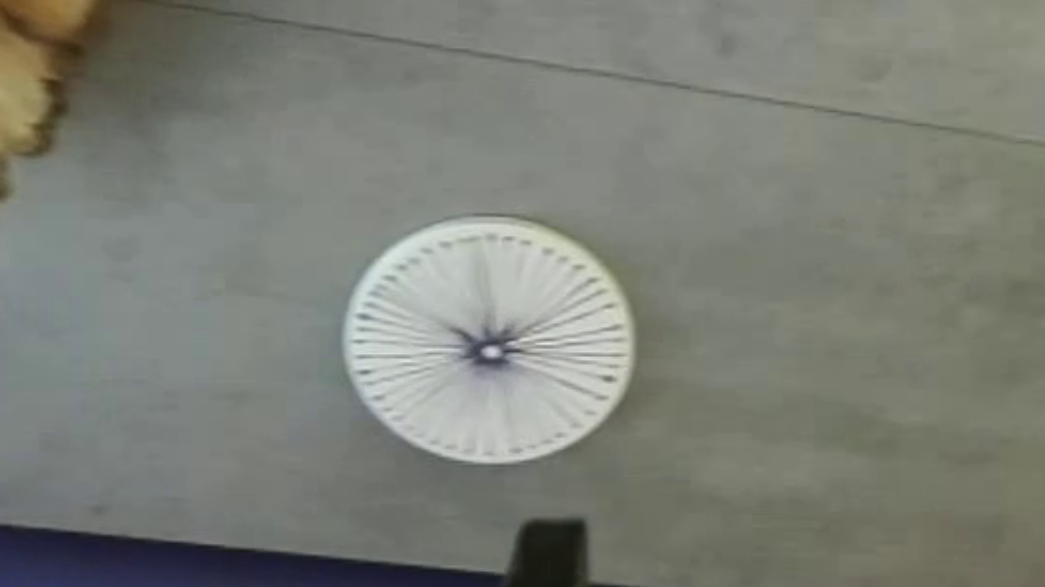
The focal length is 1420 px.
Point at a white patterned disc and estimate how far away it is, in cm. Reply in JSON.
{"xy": [487, 314], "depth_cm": 52.0}
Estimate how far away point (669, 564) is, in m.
0.604
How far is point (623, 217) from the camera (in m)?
0.508
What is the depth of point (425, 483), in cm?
57.1
